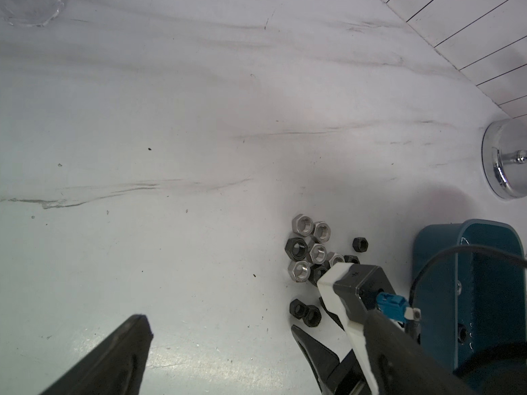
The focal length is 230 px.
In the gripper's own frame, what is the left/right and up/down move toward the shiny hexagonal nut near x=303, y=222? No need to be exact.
right: 7 cm, down: 7 cm

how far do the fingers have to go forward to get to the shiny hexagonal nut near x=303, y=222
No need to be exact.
18 cm

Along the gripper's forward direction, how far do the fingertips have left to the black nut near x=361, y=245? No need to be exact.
19 cm

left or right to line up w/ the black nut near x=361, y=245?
right

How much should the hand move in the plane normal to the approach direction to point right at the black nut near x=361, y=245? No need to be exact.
right: 16 cm, down: 11 cm

